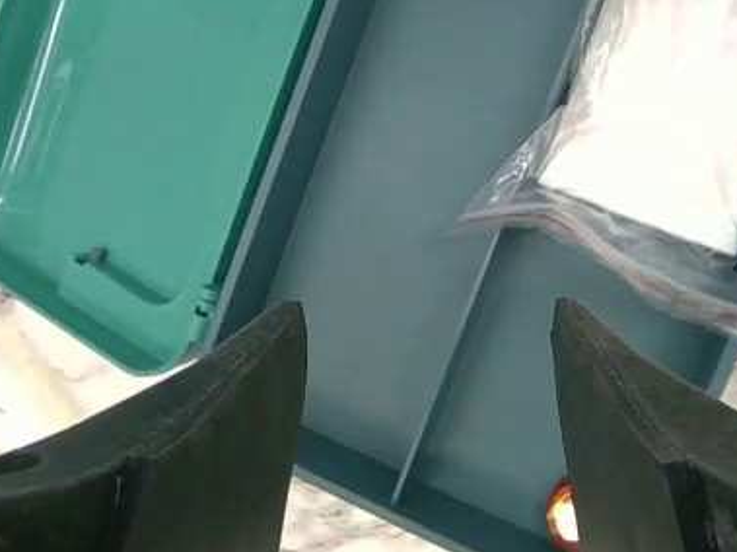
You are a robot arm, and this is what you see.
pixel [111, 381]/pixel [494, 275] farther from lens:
Pixel [111, 381]
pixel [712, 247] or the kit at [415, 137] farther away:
The kit at [415, 137]
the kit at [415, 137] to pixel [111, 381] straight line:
9.8 inches
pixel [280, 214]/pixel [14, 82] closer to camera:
Pixel [280, 214]
